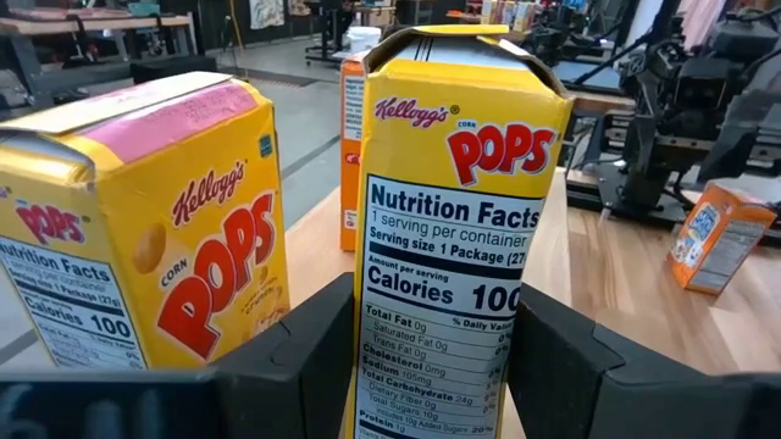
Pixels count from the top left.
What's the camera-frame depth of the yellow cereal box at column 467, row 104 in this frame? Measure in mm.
69
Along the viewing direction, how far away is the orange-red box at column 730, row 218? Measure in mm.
445
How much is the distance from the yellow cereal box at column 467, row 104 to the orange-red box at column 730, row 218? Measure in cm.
52.9
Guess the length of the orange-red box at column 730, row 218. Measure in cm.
12.9
